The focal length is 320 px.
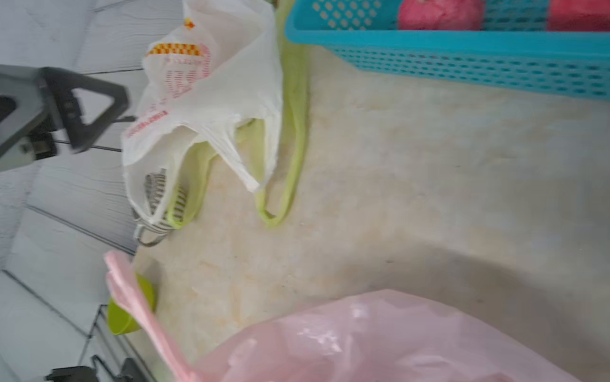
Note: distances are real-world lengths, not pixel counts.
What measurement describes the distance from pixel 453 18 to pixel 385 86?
0.314ft

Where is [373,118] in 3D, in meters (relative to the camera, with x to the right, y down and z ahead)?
(0.074, -0.075, 0.394)

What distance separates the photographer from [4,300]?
0.636m

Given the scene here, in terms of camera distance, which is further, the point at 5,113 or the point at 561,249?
the point at 561,249

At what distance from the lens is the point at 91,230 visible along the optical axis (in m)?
0.621

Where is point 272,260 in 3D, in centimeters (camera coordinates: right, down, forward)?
(-4.4, 8.6, 41.0)

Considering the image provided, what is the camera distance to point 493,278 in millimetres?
274

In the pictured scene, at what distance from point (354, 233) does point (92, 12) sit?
74.0 cm

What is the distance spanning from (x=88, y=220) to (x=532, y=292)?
734 millimetres

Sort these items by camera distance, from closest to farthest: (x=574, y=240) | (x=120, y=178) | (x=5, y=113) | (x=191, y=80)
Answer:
(x=5, y=113) → (x=574, y=240) → (x=191, y=80) → (x=120, y=178)

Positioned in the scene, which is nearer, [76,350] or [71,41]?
[76,350]

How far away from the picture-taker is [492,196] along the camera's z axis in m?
0.296

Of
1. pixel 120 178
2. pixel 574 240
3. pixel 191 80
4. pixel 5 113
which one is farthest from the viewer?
pixel 120 178

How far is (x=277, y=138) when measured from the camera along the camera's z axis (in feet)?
1.395

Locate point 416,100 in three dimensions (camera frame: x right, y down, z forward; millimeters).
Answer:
(112, -86, 370)

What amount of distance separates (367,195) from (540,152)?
14.2 cm

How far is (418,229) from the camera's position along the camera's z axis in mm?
320

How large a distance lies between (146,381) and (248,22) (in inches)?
20.90

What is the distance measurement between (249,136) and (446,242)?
28.6 centimetres

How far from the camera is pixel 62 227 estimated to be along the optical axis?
610mm

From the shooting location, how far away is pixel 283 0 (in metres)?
0.485

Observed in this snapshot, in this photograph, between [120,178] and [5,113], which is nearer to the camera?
[5,113]

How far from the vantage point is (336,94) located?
44.1 centimetres
